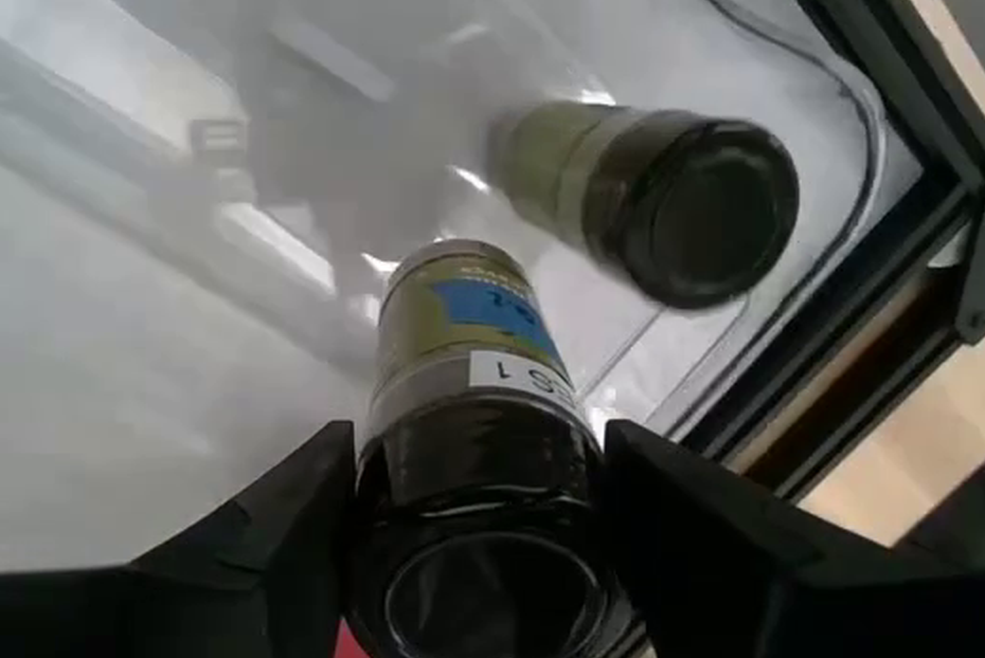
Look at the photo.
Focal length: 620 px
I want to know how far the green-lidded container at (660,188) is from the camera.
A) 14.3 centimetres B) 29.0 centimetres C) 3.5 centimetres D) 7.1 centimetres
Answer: A
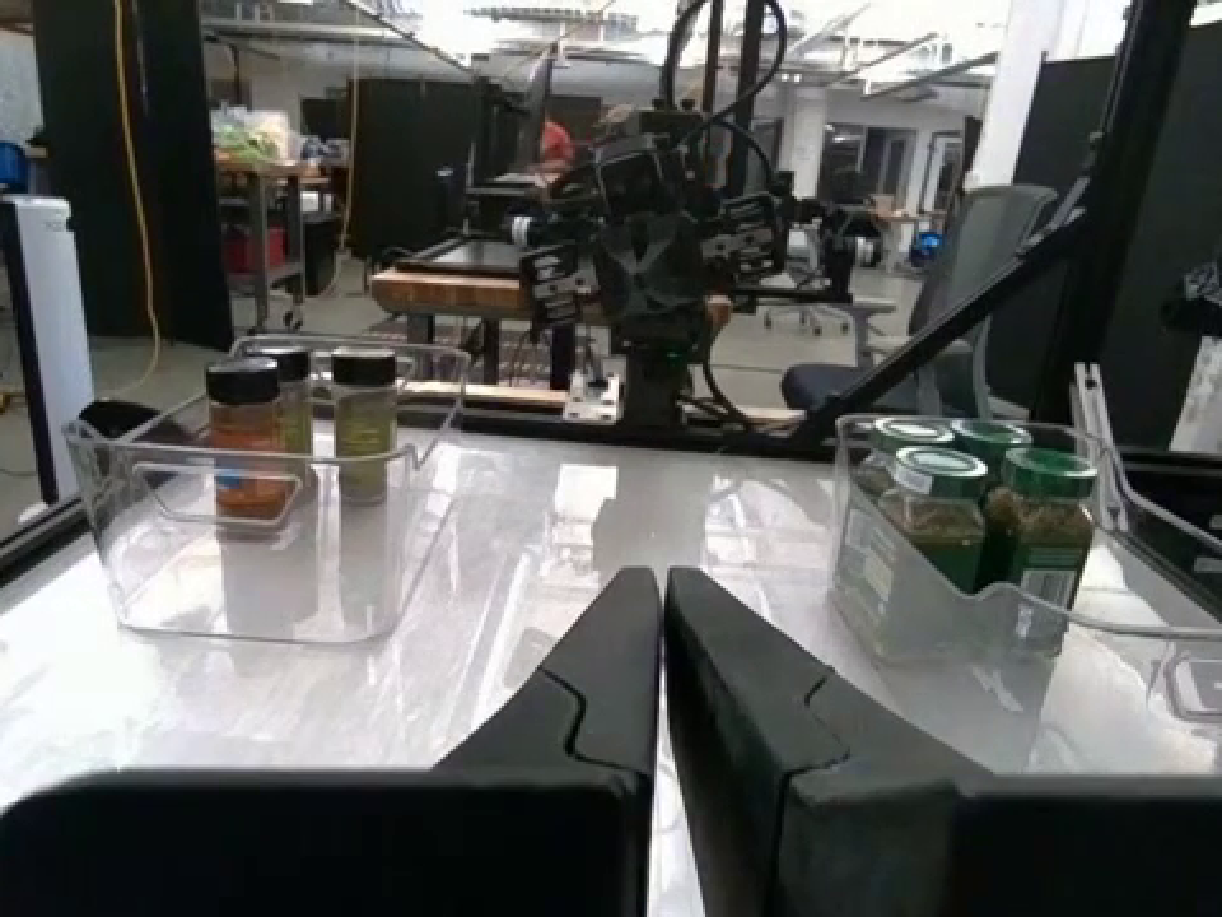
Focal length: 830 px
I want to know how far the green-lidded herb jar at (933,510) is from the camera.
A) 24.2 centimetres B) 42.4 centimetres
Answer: B
